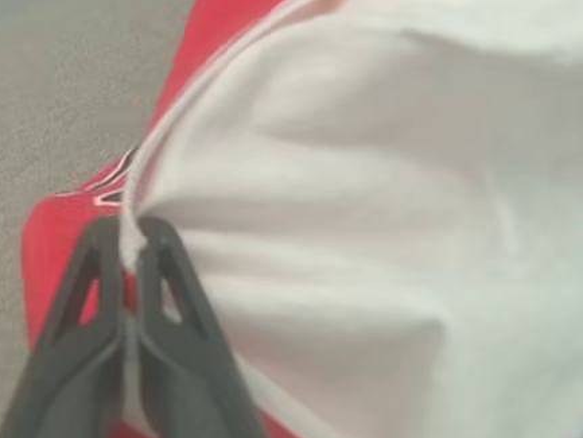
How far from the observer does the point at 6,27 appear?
1.266ft

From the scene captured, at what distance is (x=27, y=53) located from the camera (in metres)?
0.356

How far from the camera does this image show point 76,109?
1.014 feet

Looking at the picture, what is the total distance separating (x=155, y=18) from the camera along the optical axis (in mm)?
348

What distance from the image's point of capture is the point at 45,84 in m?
0.330

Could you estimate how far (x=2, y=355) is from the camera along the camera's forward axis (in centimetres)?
23.2
